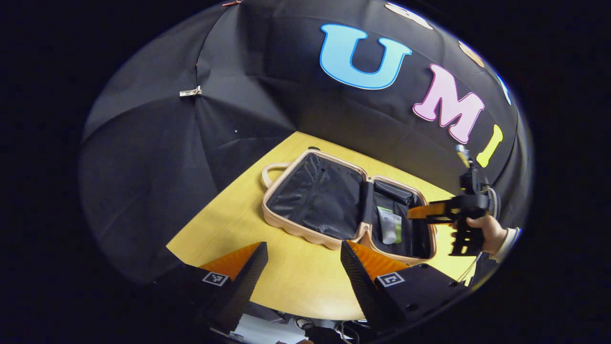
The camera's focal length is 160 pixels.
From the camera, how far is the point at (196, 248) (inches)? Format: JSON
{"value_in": 9.3}

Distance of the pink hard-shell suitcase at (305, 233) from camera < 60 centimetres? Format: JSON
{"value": true}

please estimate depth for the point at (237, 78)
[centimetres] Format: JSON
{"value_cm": 45.5}

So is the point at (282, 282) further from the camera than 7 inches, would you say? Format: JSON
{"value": true}

